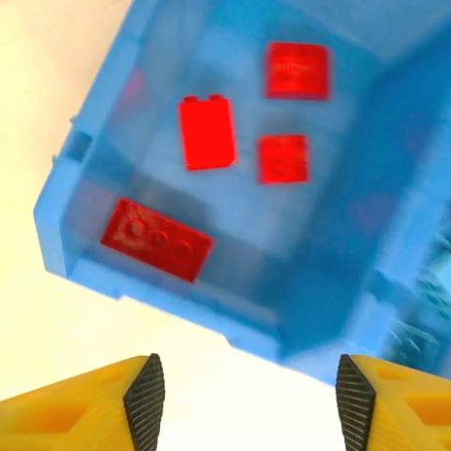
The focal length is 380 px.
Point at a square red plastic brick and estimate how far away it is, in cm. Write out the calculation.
Location: (298, 67)
Edge pixels: (267, 71), (329, 71)
Apparent span = 329 - 267 = 62 px
Real span ≈ 4.4 cm
Depth = focal length · real span / apparent span = 380 · 4.4 / 62 = 27.0 cm
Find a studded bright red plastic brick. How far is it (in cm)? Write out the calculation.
Location: (141, 233)
Edge pixels: (147, 263), (167, 218)
Apparent span = √((167 - 147)² + (263 - 218)²) = 49 px
Real span ≈ 3.0 cm
Depth = focal length · real span / apparent span = 380 · 3.0 / 49 = 23.3 cm
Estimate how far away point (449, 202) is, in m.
0.176
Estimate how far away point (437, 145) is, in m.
0.173
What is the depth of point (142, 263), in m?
0.236
